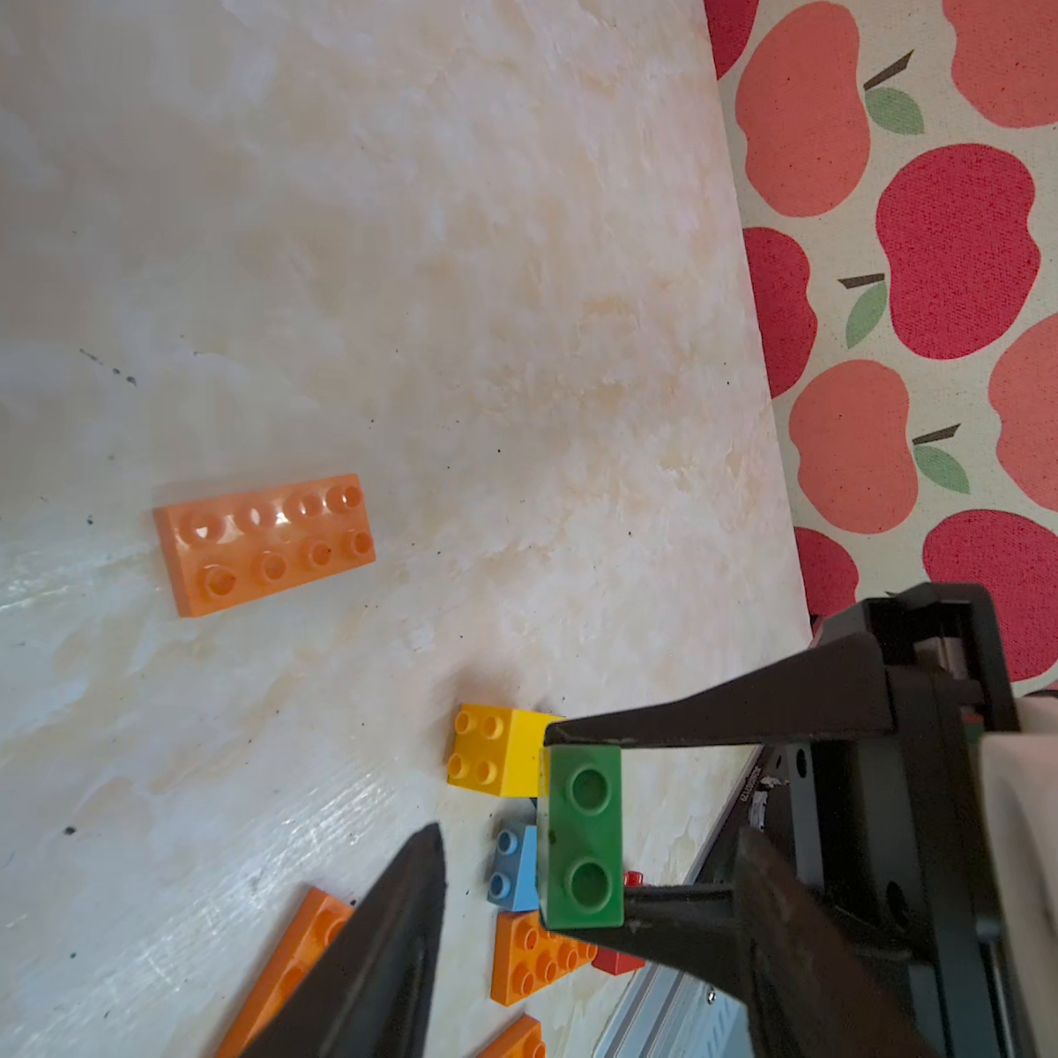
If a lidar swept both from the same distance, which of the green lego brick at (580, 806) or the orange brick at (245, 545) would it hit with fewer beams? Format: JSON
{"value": "the green lego brick"}
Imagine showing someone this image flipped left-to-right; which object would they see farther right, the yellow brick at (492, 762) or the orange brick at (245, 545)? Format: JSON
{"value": "the orange brick"}
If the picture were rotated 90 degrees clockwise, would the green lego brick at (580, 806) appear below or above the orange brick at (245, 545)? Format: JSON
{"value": "below"}
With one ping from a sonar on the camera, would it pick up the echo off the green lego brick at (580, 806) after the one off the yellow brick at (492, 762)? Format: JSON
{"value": "no"}
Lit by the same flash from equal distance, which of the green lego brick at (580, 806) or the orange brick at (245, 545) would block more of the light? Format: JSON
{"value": "the orange brick"}
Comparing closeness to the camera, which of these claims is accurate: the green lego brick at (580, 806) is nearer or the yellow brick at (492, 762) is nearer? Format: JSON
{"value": "the green lego brick is nearer"}
